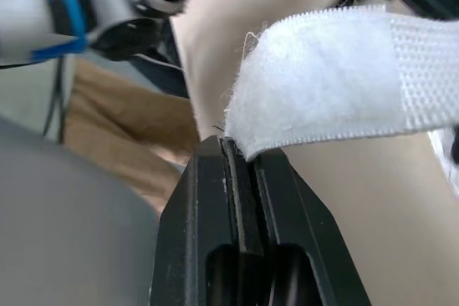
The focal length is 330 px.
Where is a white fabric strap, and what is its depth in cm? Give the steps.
Position in the image: (353, 72)
Edge pixels: (337, 9), (358, 137)
Size in the image = sqrt((358 - 337)^2 + (137 - 9)^2) = 130 px
Actual size: about 2.7 cm
Depth = focal length * actual size / size in the image = 330 * 2.7 / 130 = 6.9 cm
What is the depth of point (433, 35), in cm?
6.2
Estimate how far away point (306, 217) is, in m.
0.063
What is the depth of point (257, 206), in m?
0.065
